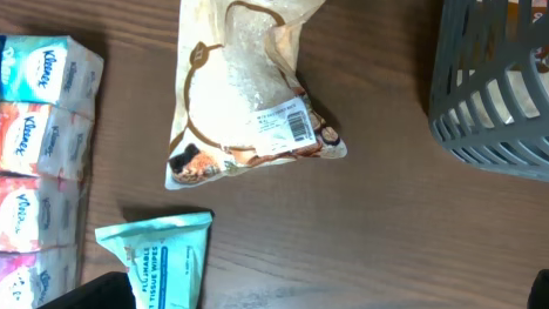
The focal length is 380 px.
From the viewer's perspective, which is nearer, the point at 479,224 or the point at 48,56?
the point at 48,56

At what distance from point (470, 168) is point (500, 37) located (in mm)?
195

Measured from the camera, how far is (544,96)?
5.25 inches

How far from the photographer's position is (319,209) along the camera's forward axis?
336 millimetres

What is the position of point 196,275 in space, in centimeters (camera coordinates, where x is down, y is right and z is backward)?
(9.8, -6.2, -31.4)

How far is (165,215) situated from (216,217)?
0.044 meters

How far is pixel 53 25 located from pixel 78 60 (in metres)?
0.081

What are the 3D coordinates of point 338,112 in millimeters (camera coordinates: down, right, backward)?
(-38, 59, -343)

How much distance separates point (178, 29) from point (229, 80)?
0.078 metres

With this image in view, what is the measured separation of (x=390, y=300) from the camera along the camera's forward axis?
0.324 m

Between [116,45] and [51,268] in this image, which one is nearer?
[51,268]

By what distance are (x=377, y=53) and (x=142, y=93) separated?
21.6 centimetres

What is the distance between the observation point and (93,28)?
0.365 metres

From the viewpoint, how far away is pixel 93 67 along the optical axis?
0.337m

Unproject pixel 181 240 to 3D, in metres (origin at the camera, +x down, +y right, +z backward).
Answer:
(0.069, -0.073, -0.312)

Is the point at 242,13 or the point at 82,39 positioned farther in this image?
the point at 82,39

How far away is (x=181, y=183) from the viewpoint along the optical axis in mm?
334

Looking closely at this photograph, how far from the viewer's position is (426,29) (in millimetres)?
346

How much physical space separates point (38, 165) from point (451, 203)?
1.093ft

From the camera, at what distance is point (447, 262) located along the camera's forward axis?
0.324m

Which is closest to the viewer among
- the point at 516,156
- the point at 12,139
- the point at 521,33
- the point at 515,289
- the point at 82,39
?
the point at 521,33

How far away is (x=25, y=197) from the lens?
0.950ft

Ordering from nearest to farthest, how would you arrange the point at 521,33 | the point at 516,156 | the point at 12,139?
1. the point at 521,33
2. the point at 516,156
3. the point at 12,139
